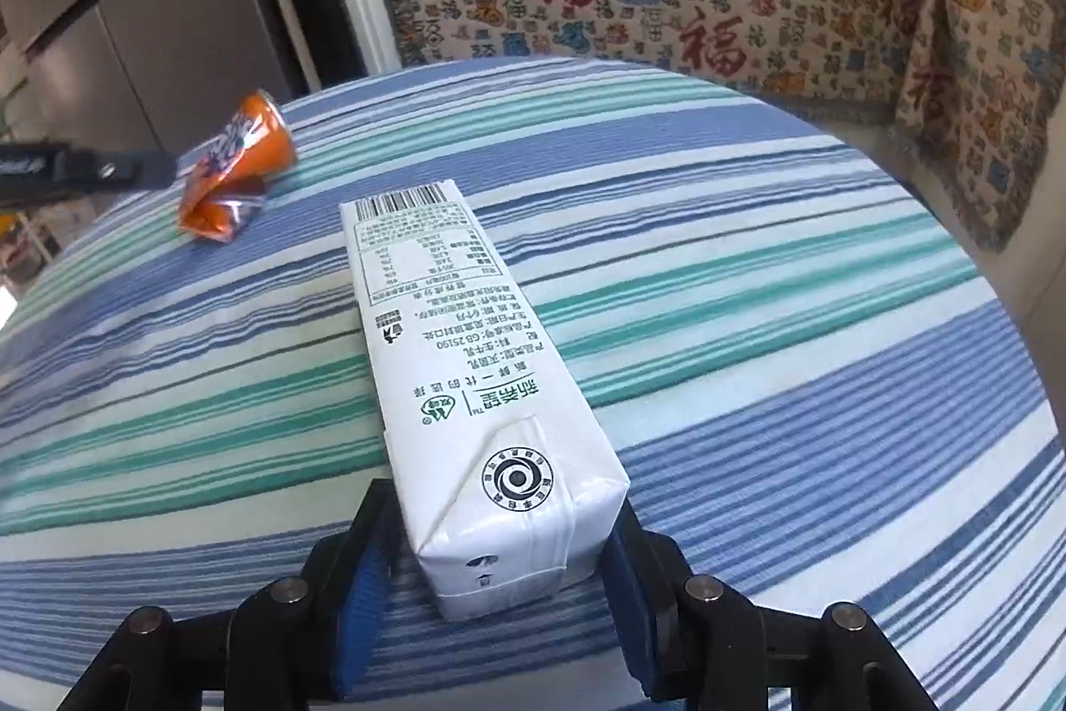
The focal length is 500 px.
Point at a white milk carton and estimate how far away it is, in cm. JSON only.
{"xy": [472, 387], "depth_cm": 10.0}
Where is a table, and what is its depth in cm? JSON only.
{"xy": [823, 396], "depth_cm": 12.4}
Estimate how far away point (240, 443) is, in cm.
14.9
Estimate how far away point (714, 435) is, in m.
0.12
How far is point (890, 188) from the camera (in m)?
0.18
